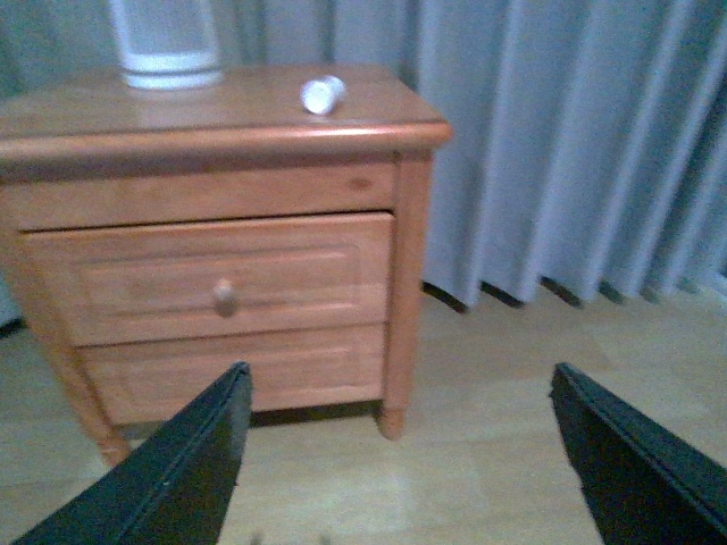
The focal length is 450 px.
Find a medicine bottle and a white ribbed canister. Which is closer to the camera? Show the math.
Medicine bottle: pixel (320, 94), depth ≈ 44.2 cm
White ribbed canister: pixel (166, 45), depth ≈ 56.6 cm
Depths: 44.2 < 56.6
Closer to the camera: medicine bottle
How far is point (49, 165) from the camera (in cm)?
41.1
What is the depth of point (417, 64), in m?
0.715
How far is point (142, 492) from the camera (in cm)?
6.3
